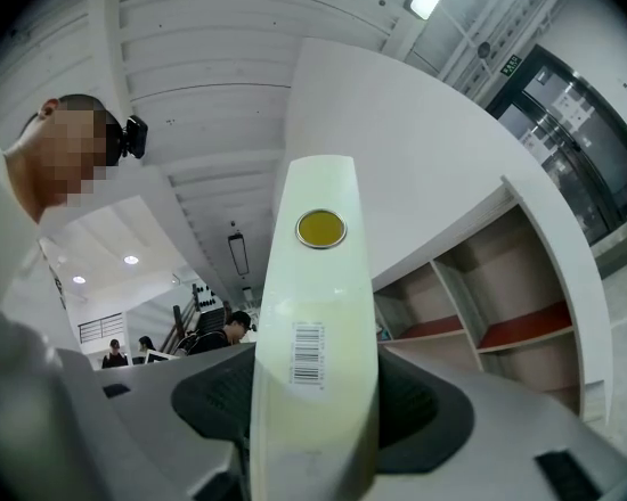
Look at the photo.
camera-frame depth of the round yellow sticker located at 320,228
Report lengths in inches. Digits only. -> 4.1
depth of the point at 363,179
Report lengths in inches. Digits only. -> 28.7
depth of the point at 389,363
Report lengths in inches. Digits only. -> 2.6
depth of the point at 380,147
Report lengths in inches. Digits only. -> 23.4
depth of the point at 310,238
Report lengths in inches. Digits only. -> 4.0
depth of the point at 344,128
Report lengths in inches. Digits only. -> 29.1
